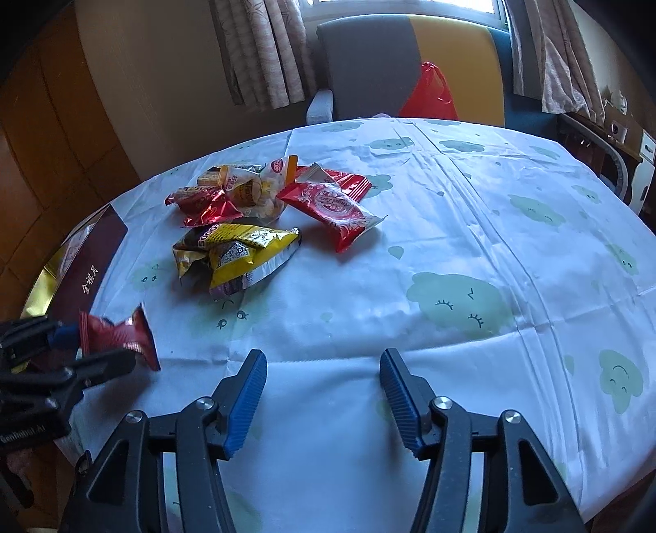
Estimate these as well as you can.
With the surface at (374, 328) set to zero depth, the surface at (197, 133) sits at 102.9 cm.
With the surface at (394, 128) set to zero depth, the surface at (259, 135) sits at 86.4 cm.
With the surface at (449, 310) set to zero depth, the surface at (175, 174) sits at 27.4 cm.
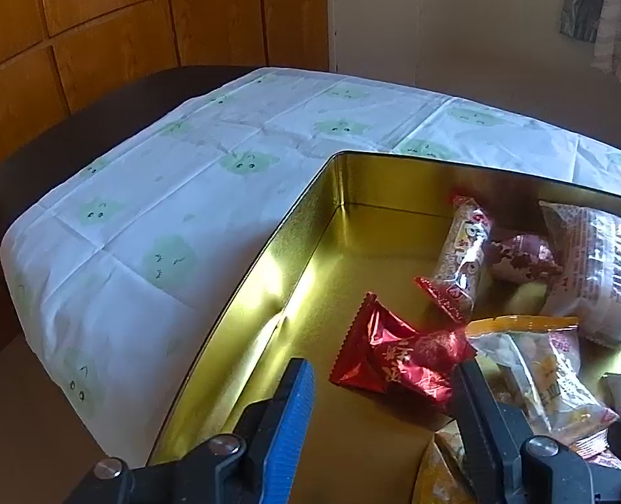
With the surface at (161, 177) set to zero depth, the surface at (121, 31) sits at 47.7 cm.
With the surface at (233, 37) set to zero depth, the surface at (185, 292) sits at -93.8 cm.
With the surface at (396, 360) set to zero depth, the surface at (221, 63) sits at 104.6 cm.
